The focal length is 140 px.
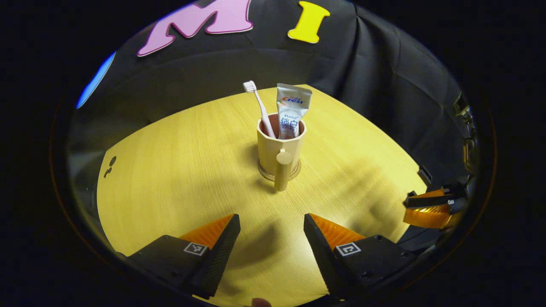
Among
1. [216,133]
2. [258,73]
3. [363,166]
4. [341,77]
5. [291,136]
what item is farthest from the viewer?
[341,77]

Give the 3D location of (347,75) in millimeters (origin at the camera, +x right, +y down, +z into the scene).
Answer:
(429, -531, 553)

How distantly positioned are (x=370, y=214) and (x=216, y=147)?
384 mm

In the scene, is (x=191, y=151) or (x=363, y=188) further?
(x=191, y=151)

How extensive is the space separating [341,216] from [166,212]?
33.8cm

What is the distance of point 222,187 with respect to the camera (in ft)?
0.796

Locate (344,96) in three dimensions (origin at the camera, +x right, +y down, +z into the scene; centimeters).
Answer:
(43.5, -41.8, 66.6)

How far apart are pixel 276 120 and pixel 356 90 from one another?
2.292ft

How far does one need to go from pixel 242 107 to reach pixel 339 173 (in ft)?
1.232

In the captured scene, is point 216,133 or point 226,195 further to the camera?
point 216,133

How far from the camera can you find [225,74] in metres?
0.372

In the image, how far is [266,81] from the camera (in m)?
0.482

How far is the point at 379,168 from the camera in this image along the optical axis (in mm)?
272

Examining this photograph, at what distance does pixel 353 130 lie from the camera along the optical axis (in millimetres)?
363

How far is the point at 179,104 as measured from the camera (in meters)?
0.381

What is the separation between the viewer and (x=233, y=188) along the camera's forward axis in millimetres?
242

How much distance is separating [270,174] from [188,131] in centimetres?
28.6

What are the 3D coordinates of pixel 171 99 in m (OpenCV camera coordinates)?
(-0.349, -0.228, 0.337)

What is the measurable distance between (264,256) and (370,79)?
941 millimetres

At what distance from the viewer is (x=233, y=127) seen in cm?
36.0

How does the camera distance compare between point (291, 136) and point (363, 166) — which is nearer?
point (291, 136)

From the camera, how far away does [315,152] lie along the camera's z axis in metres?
0.304

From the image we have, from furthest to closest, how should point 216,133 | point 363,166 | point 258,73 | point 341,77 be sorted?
point 341,77 → point 258,73 → point 216,133 → point 363,166
